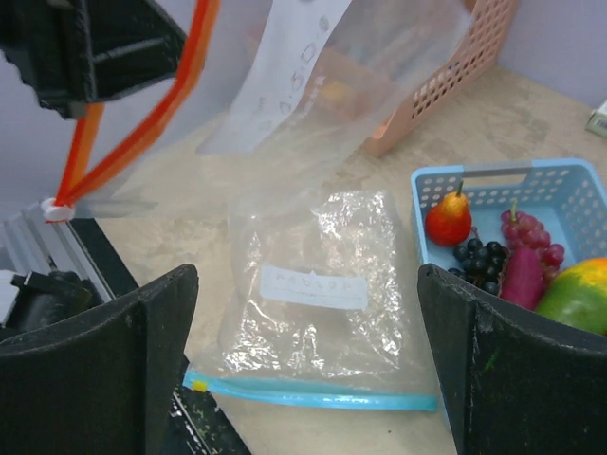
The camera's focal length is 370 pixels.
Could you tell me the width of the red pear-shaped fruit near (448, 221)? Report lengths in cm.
6.2 centimetres
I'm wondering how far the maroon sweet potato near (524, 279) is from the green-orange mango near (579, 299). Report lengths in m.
0.059 metres
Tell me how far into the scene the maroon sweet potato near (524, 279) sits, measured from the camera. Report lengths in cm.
39.6 centimetres
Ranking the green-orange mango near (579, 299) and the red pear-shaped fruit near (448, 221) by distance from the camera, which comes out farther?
the red pear-shaped fruit
